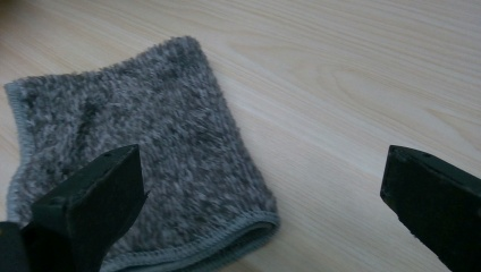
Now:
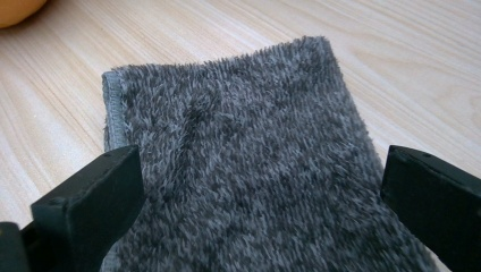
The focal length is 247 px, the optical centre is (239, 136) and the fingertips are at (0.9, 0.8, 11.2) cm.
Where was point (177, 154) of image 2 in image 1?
[74, 138]
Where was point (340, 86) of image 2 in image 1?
[203, 69]
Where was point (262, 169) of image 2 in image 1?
[139, 137]
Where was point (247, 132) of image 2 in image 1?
[133, 114]
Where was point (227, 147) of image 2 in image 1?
[115, 127]
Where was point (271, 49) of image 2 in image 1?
[147, 50]
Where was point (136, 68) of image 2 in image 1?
[35, 78]
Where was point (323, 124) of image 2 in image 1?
[189, 98]
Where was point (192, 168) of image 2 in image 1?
[89, 147]
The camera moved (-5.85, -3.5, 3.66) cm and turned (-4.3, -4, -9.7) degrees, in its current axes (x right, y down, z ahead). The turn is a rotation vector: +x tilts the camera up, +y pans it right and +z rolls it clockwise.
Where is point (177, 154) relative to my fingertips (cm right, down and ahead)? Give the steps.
Same point in image 1: (74, 138)
Lens distortion: small
With the camera's turn undone = (74, 138) rotated by (4.3, 4, 9.7) degrees = (100, 94)
Shift in x = 100 - 177 = -77 px
Pixels from centre = 100 - 239 = -139 px
Depth = (focal length * move right - pixels from centre * move ahead) / shift = (247 * (-5.85) - (-139) * 3.66) / (-77) = (-1444.95 - (-508.74)) / (-77) = -936.21 / (-77) = 12.2 cm
Right of the camera = (x - centre x) * depth / focal length = (177 - 239) * 12.2 / 247 = -3.1 cm
Down from the camera = (y - centre y) * depth / focal length = (154 - 136) * 12.2 / 247 = 0.9 cm
From the fingertips = (right, down, depth) - fingertips = (-3.1, 0.9, 12.2) - (0.9, 0.8, 11.2) = (-4.0, 0.1, 1.0) cm
Would closing now pinch that exact spot? maybe
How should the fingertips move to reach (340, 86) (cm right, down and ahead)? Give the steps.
Same point in image 1: (203, 69)
Lens distortion: small
With the camera's turn undone = (203, 69) rotated by (4.3, 4, 9.7) degrees = (233, 45)
Shift in x = 233 - 340 = -107 px
Pixels from centre = 233 - 239 = -6 px
Depth = (focal length * move right - pixels from centre * move ahead) / shift = (247 * (-5.85) - (-6) * 3.66) / (-107) = (-1444.95 - (-21.96)) / (-107) = -1422.99 / (-107) = 13.3 cm
Right of the camera = (x - centre x) * depth / focal length = (340 - 239) * 13.3 / 247 = 5.4 cm
Down from the camera = (y - centre y) * depth / focal length = (86 - 136) * 13.3 / 247 = -2.7 cm
From the fingertips = (right, down, depth) - fingertips = (5.4, -2.7, 13.3) - (0.9, 0.8, 11.2) = (4.5, -3.5, 2.1) cm
Would closing now pinch that exact spot? no
